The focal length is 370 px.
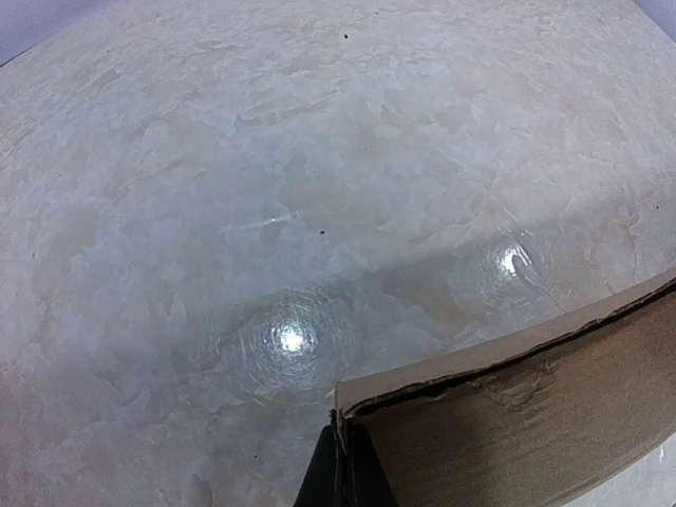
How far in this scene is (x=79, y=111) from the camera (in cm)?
28.2

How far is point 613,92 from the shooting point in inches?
11.03

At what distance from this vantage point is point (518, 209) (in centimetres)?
23.0

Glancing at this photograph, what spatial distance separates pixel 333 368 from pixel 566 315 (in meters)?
0.147

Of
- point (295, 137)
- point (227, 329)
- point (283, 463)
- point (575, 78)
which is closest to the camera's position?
point (283, 463)

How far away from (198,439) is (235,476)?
2.9 centimetres

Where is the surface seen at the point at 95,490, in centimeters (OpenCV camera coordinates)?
(-15.1, 14.6, 16.4)

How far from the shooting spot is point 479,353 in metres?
0.196

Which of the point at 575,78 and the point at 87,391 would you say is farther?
the point at 575,78

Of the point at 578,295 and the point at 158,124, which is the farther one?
the point at 158,124

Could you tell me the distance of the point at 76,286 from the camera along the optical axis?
216mm

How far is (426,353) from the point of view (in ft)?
0.648

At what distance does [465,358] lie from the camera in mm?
196

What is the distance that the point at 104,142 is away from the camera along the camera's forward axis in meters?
0.263

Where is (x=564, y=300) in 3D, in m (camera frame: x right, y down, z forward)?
(0.143, 0.029, 0.205)

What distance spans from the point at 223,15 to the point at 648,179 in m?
0.440

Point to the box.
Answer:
(528, 424)

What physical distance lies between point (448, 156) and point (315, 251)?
114mm
